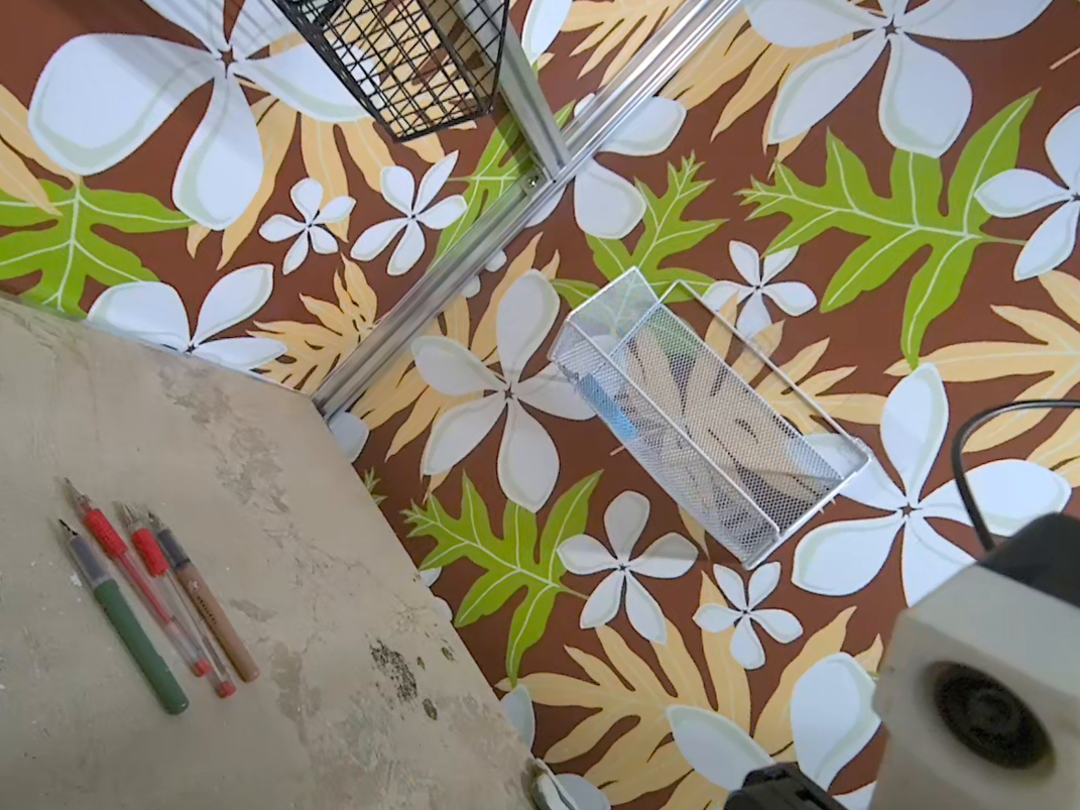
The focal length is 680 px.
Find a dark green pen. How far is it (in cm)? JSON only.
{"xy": [83, 551], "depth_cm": 38.0}
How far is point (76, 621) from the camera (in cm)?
35.7
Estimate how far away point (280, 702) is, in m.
0.443
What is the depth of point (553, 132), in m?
0.709
